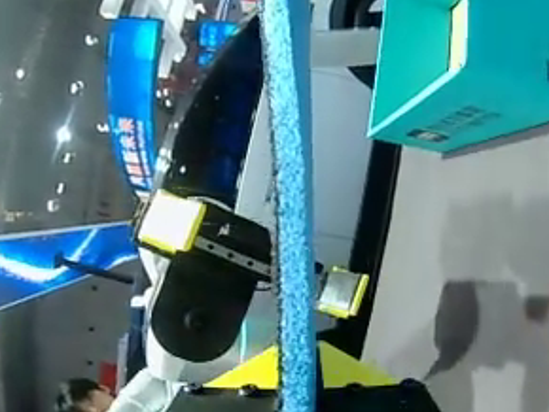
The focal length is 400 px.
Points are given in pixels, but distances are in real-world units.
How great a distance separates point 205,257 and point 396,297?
595 mm

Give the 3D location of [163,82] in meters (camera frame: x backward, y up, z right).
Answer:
(-6.402, 2.082, -1.891)

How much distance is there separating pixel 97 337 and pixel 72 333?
1.566ft

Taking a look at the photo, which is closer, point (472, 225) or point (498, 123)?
point (498, 123)

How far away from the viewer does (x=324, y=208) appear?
265.1 centimetres

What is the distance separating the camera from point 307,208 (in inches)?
2.82

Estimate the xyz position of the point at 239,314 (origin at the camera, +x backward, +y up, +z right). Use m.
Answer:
(-0.286, -0.079, -0.026)

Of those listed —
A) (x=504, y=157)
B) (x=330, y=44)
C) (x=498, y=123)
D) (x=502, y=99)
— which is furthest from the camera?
(x=330, y=44)

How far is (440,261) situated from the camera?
0.593 metres

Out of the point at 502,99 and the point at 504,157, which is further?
the point at 504,157

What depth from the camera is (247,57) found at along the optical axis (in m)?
2.618

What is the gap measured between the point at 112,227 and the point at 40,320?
220.0cm

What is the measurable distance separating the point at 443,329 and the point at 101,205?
7.196 m

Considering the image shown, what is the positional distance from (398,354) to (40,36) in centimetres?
624.5

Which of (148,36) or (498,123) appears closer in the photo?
(498,123)

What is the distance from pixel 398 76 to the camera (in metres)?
0.646

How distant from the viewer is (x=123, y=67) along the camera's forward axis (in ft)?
20.384

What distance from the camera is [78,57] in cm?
563.4

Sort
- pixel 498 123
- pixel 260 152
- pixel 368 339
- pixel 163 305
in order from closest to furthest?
1. pixel 163 305
2. pixel 498 123
3. pixel 368 339
4. pixel 260 152

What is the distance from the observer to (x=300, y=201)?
71 millimetres

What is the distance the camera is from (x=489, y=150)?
19.09 inches

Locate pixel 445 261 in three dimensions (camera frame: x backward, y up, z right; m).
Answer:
(-0.570, -0.086, 0.260)

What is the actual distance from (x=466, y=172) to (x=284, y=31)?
55.3 centimetres
